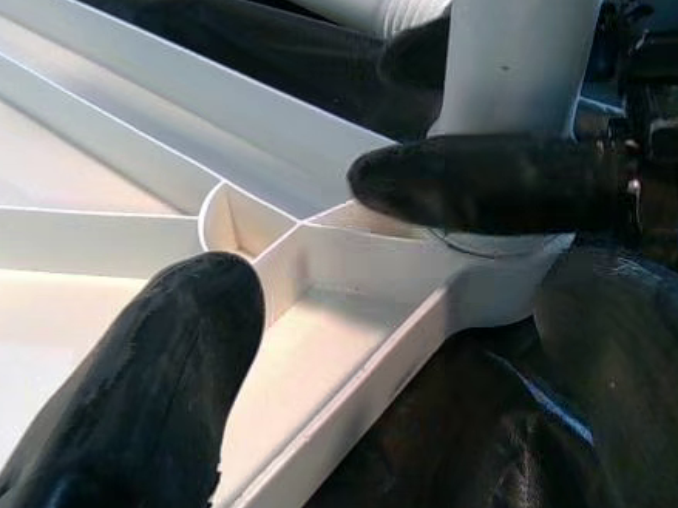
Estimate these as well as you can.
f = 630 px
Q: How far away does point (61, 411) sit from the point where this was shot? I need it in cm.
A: 6 cm.
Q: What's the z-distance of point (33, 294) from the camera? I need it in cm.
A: 21 cm.
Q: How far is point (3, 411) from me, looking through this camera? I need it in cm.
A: 18 cm.
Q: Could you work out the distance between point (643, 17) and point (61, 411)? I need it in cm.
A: 15 cm.
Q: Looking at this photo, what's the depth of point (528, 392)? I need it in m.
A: 0.18 m.
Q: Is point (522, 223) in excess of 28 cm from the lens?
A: No.
